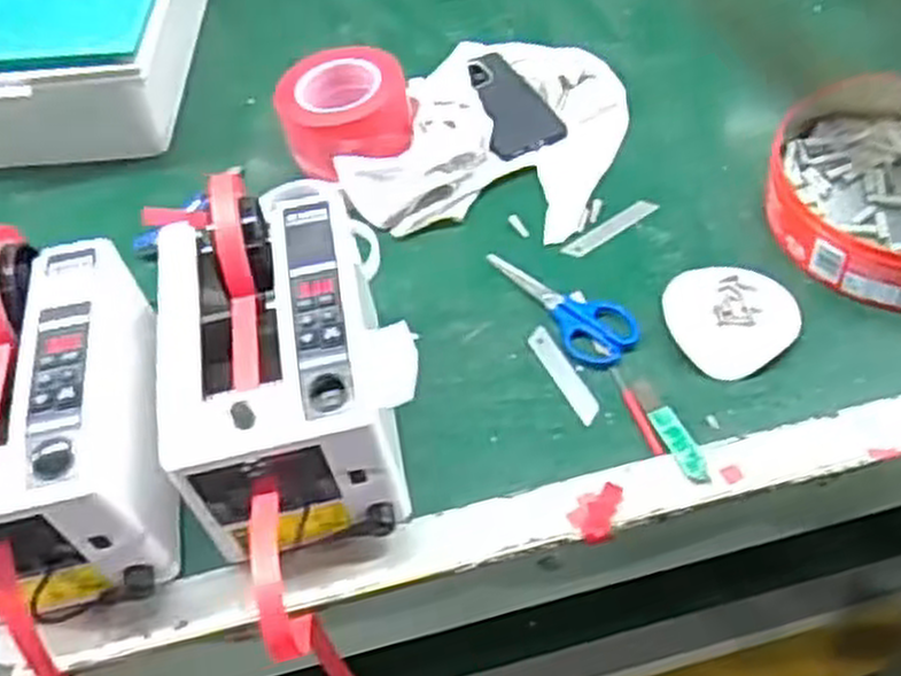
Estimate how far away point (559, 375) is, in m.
0.76
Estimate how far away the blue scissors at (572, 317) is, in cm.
79.7
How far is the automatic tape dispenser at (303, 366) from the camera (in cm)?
67.5
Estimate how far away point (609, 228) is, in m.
0.85
